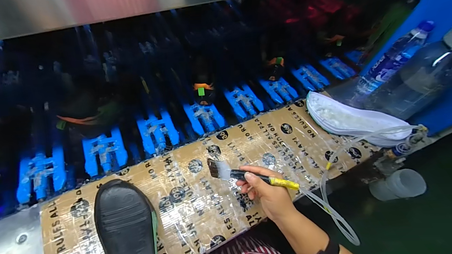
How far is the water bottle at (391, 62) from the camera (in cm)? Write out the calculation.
Edges: (360, 93), (432, 21)
True size across the line of sight ≈ 28.8 cm
Size in the image = √((432 − 360)² + (93 − 21)²) = 102 px
Focal length ≈ 200 px
Depth = focal length × true size / size in the image = 200 × 28.8 / 102 = 56.5 cm
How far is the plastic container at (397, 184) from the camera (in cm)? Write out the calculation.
Edges: (369, 189), (425, 181)
True size across the line of sight ≈ 17.1 cm
Size in the image = √((425 − 369)² + (189 − 181)²) = 57 px
Depth = focal length × true size / size in the image = 200 × 17.1 / 57 = 60.0 cm
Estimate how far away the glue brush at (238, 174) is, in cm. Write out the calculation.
Edges: (208, 166), (299, 188)
True size across the line of sight ≈ 17.8 cm
Size in the image = √((299 − 208)² + (188 − 166)²) = 94 px
Depth = focal length × true size / size in the image = 200 × 17.8 / 94 = 37.9 cm
